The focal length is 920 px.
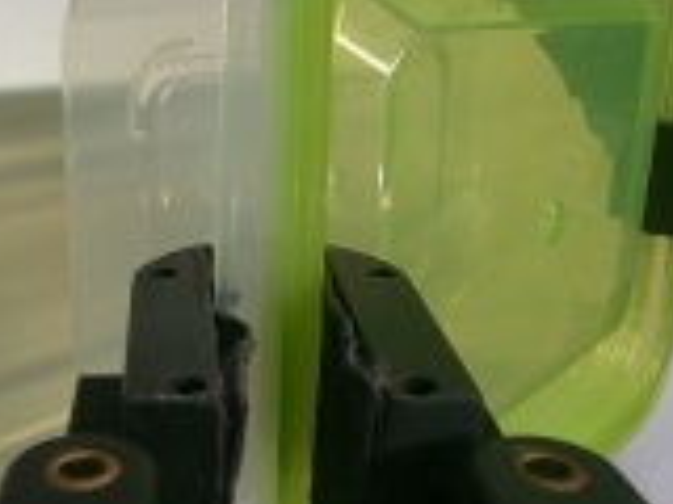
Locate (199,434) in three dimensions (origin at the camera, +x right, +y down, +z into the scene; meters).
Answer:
(-0.012, 0.016, 0.076)

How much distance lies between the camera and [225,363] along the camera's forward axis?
3.50 inches

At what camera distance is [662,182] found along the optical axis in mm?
207

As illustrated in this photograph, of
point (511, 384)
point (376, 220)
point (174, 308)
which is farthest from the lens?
point (511, 384)

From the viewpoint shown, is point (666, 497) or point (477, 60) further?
point (666, 497)

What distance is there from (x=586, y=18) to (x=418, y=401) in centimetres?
13.9

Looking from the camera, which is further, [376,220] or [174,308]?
[376,220]

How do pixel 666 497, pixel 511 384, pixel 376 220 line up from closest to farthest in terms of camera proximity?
1. pixel 376 220
2. pixel 511 384
3. pixel 666 497

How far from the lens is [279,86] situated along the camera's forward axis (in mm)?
94

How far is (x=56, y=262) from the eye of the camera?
0.220 metres

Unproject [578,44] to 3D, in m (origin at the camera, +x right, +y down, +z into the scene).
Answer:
(0.047, -0.042, 0.198)

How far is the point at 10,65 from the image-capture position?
22.3 centimetres

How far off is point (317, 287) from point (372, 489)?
0.086 ft

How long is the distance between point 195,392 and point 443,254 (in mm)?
126

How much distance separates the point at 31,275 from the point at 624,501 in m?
0.170

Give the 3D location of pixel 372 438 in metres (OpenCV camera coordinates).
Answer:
(0.003, 0.016, 0.080)

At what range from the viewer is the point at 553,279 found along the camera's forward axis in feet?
0.700

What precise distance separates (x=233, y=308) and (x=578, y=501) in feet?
0.137

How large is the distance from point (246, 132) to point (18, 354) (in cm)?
12.7

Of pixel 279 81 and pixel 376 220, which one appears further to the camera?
pixel 376 220

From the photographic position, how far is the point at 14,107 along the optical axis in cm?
22.6

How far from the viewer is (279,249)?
0.316ft

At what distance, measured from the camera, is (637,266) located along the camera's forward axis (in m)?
0.221
